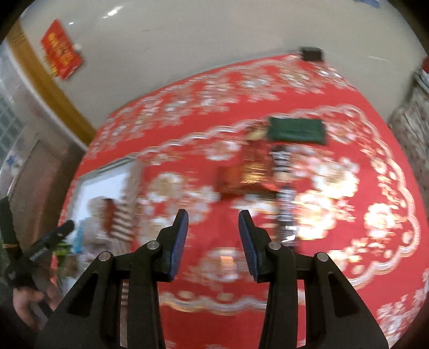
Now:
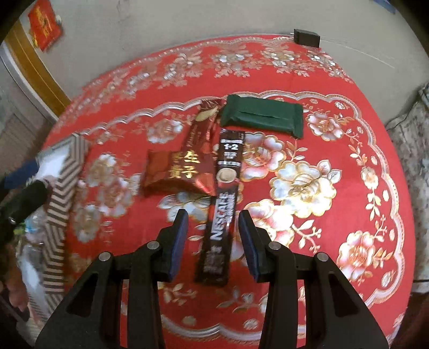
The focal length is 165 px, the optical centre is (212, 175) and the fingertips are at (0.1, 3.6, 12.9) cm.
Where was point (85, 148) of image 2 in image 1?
[141, 169]
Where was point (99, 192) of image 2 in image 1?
[167, 205]
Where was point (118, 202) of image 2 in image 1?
[194, 211]
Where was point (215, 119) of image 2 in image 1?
[265, 137]
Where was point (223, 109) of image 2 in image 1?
[268, 130]
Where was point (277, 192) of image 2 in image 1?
[317, 184]
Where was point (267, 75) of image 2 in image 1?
[291, 97]
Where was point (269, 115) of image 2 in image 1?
[303, 131]
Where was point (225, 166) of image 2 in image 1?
[280, 171]
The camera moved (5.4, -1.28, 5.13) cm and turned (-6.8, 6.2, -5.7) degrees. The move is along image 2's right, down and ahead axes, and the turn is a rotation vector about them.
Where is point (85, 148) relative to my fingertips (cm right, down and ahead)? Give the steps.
Match in image 1: (141, 169)
Lens distortion: too large to triangulate
Depth ~ 20.8 cm
Right of the camera ~ -20.7 cm
Down from the camera ~ -4.5 cm
From the fingertips = (right, down, depth) - fingertips = (-20.7, -4.5, 20.8) - (0.1, 3.6, 12.9) = (-20.8, -8.1, 7.9) cm
Between the fingers? no
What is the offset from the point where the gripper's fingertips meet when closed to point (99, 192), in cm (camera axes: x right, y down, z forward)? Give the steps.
Match in image 1: (167, 205)
Lens distortion: too large to triangulate
Depth ~ 17.6 cm
Right of the camera ~ -14.6 cm
Down from the camera ~ 2.1 cm
From the fingertips = (right, down, depth) - fingertips = (-14.6, 2.1, 17.6) - (0.1, 3.6, 12.9) = (-14.7, -1.5, 4.7) cm
Between the fingers? no
